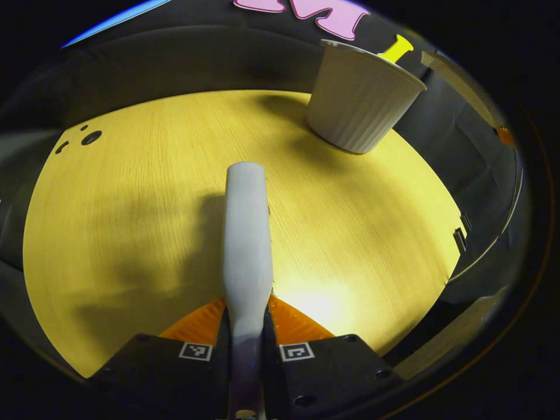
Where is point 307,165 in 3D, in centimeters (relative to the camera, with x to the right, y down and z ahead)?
(4.6, -8.2, 29.6)

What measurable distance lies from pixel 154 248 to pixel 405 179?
0.520m

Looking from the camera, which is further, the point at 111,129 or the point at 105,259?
the point at 111,129

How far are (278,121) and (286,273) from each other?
33.8 centimetres

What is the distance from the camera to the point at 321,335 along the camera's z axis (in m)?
0.080

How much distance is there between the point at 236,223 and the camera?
120mm

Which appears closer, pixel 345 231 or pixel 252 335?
pixel 252 335

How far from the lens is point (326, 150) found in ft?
1.124

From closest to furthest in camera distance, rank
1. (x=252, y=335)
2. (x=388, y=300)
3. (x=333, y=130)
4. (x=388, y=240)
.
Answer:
(x=252, y=335) → (x=388, y=300) → (x=388, y=240) → (x=333, y=130)

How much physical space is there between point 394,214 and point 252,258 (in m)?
0.300

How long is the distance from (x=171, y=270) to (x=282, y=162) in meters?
0.230

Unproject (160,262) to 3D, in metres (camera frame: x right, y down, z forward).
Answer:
(-0.117, 0.061, 0.151)

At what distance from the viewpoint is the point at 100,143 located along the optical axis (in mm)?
201

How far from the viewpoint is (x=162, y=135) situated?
24.9 cm

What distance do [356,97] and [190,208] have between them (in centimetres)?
32.8

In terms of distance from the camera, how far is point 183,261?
16.1 centimetres

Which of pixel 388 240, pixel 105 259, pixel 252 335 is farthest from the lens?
pixel 388 240

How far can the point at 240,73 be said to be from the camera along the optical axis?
0.344m

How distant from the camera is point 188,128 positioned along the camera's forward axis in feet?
0.899

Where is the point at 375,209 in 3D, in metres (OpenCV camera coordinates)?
(0.165, -0.003, 0.290)

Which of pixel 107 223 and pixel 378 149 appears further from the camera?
pixel 378 149

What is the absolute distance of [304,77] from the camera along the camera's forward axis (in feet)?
1.414

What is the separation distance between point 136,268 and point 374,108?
427 mm
